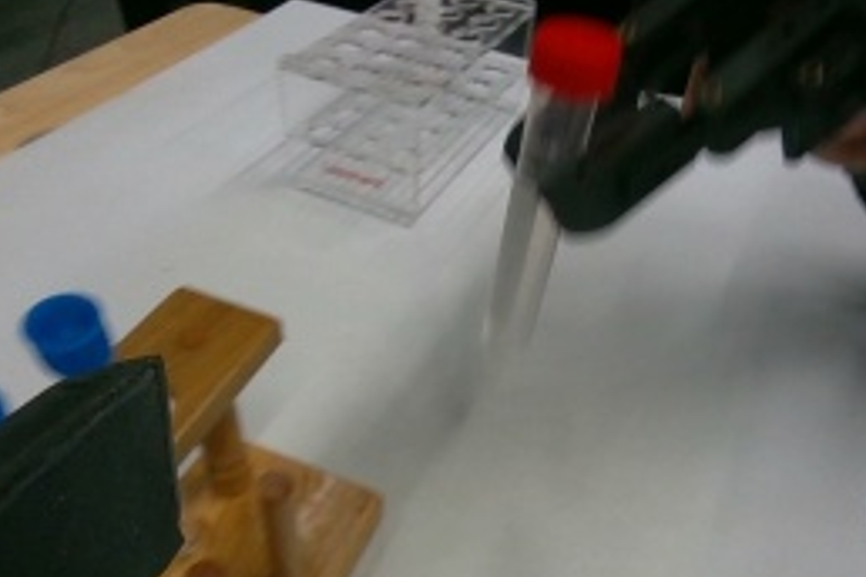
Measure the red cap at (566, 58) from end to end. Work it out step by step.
Actual size ≈ 2.0 cm
Opposite edges: (532, 58), (619, 58)
Size in the image = 619 - 532 = 87 px
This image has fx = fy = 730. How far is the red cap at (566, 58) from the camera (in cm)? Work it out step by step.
Distance from the camera = focal length × actual size / size in the image = 730 × 2.0 / 87 = 16.8 cm
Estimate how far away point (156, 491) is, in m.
0.082
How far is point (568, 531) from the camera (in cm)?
26.8
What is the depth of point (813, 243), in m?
0.411
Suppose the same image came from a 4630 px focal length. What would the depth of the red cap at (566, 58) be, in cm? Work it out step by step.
Distance from the camera = focal length × actual size / size in the image = 4630 × 2.0 / 87 = 106.4 cm
